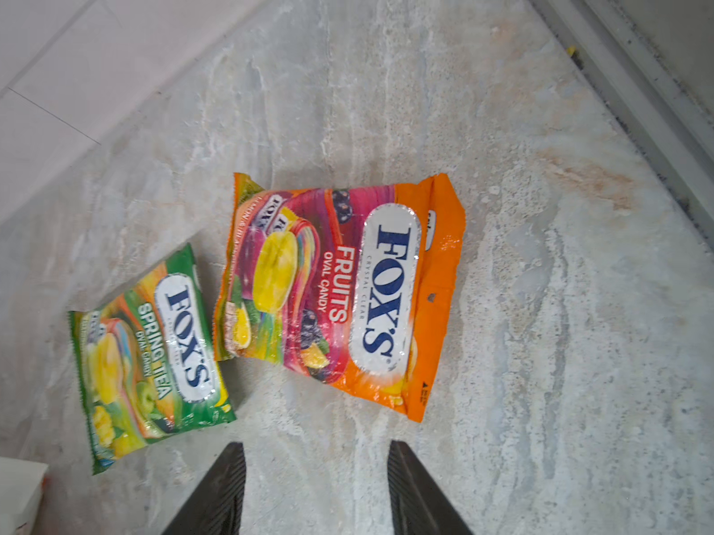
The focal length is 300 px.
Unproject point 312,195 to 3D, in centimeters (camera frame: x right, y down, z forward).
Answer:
(-3.2, -4.4, 20.4)

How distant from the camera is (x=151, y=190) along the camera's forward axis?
28.3 centimetres

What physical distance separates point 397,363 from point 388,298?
37 millimetres

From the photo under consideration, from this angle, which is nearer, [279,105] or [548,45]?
[548,45]

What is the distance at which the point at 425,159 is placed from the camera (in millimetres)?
228

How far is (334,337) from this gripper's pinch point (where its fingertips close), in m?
0.102

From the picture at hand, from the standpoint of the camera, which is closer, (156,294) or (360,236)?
(360,236)

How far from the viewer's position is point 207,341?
21.2 centimetres

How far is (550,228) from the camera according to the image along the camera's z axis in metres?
0.203

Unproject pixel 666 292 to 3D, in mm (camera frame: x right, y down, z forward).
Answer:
(161, 13, 186)

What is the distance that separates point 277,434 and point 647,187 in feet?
0.888

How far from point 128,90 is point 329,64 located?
0.236 metres

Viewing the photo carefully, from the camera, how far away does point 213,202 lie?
0.861ft

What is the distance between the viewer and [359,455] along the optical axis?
199 mm

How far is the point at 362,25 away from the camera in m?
0.260

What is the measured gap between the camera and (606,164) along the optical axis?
204mm

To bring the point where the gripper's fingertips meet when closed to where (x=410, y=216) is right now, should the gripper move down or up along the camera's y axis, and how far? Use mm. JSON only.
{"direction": "up", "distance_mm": 84}

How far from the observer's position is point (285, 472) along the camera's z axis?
0.676ft

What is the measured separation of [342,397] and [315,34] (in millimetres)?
282

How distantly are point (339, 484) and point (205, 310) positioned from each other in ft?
0.503

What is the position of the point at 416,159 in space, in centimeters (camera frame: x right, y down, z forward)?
(4.0, -7.1, 22.9)

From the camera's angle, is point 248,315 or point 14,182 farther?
point 14,182

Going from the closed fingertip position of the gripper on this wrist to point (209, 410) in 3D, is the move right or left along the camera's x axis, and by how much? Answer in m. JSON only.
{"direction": "left", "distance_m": 0.096}

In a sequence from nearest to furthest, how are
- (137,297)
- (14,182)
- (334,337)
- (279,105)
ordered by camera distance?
(334,337)
(137,297)
(279,105)
(14,182)

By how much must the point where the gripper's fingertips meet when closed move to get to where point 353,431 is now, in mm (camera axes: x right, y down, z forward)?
(11, 50, 113)

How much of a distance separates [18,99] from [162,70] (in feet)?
0.469

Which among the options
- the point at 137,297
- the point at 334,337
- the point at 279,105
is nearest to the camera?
the point at 334,337
